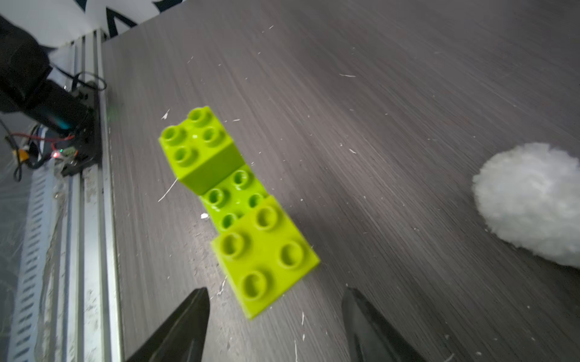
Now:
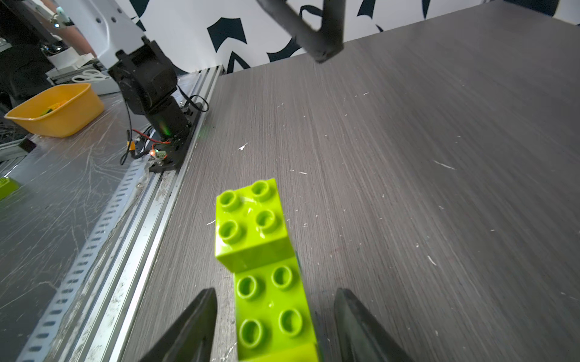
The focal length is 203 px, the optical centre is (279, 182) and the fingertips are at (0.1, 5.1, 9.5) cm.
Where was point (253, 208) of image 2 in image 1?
[197, 134]
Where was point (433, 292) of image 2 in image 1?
[357, 172]
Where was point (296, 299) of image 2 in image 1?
[255, 188]
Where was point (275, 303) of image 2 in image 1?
[241, 199]
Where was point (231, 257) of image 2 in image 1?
[191, 177]
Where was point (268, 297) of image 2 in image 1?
[234, 198]
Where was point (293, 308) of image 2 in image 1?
[254, 193]
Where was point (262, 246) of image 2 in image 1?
[215, 157]
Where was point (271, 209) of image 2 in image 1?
[212, 126]
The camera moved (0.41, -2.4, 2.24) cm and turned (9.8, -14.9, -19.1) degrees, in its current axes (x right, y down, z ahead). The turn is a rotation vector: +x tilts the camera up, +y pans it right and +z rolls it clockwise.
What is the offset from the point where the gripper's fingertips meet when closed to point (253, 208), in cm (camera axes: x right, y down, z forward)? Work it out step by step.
Match in image 1: (197, 134)
Lens distortion: small, but non-square pixels can throw off triangulation
Estimated depth: about 9.5 cm
Right of the camera = (x - centre x) * depth / focal length = (253 - 279) * 9.5 / 203 = -1.2 cm
Down from the camera = (y - centre y) * depth / focal length = (208 - 182) * 9.5 / 203 = 1.2 cm
From the fingertips = (right, down, depth) - fingertips = (-1.2, 1.2, 9.5) - (0.1, 5.1, 9.5) = (-1.3, -3.9, 0.0) cm
Between the fingers? no
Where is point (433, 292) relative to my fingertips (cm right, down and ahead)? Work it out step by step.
Match in image 1: (357, 172)
Lens distortion: small, but non-square pixels can throw off triangulation
Estimated depth: about 17.8 cm
Right of the camera: about 13.5 cm
Down from the camera: about 9.0 cm
From the fingertips = (right, down, depth) - fingertips = (13.5, 9.0, 17.8) - (0.1, 5.1, 9.5) = (13.4, 3.9, 8.3) cm
Between the fingers? no
